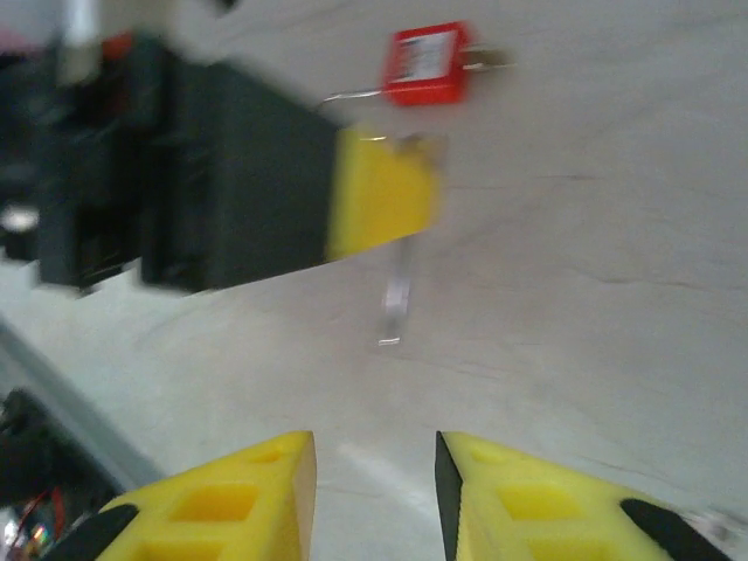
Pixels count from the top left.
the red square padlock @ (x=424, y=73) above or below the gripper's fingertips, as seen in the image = Above
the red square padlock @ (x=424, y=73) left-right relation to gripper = Right
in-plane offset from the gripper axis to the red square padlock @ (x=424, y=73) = Right: 2.9 cm, up: 6.4 cm
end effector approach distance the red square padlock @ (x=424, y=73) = 21.4 cm
